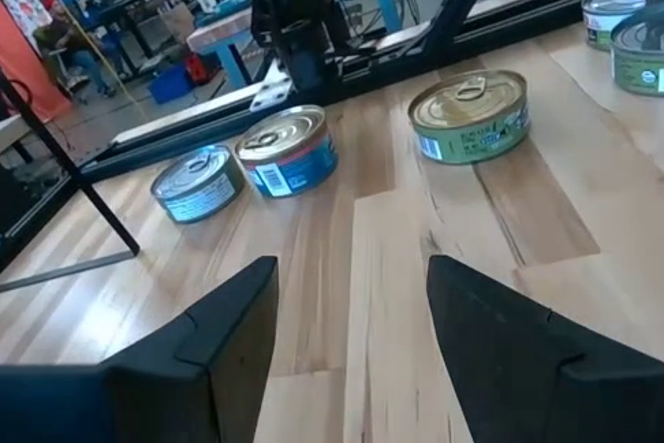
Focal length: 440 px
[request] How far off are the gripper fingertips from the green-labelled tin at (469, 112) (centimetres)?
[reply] About 23.7 centimetres
